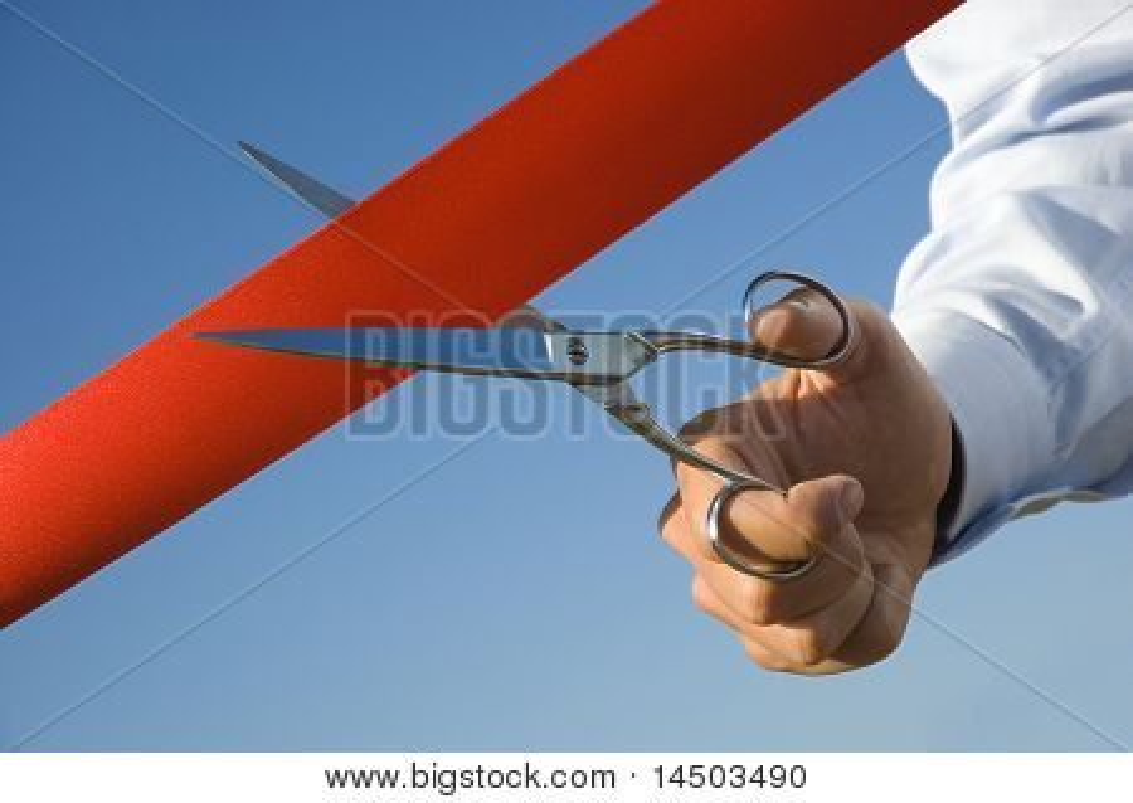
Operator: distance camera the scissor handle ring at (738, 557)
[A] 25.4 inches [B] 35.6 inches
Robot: A
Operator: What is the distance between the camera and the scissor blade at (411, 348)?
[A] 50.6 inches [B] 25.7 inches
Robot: B
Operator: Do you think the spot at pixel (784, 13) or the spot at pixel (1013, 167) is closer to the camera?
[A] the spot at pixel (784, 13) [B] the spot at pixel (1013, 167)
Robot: A
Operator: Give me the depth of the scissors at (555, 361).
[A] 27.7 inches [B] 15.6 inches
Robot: A
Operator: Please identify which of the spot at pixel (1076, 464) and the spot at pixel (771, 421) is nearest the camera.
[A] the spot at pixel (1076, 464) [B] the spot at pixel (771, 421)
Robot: B
